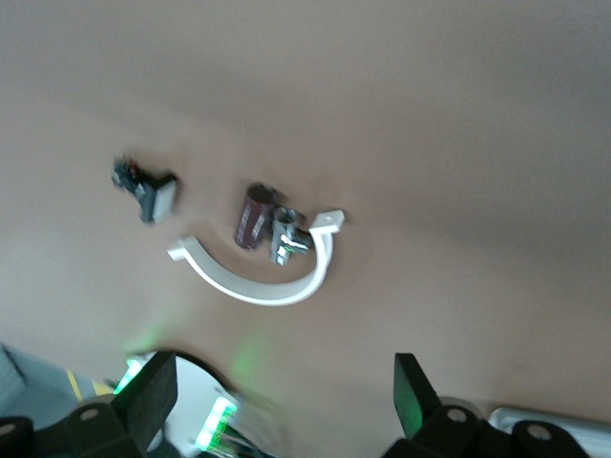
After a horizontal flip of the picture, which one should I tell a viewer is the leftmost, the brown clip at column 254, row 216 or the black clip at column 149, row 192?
the brown clip
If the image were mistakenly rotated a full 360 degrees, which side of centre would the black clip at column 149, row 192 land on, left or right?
left
